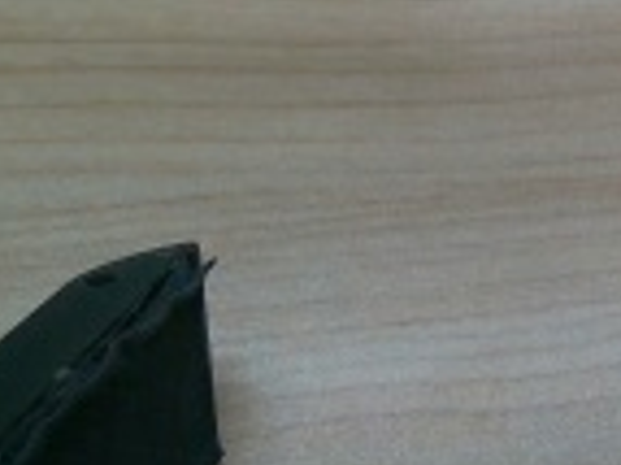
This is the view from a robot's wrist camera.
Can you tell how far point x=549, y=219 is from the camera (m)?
0.118 m

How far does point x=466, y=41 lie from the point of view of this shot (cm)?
13.3 cm

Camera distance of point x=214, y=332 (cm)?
11.5 cm

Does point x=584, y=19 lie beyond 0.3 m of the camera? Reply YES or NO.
NO

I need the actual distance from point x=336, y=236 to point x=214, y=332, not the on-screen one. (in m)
0.018 m

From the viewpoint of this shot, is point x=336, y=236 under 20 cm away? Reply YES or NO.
YES

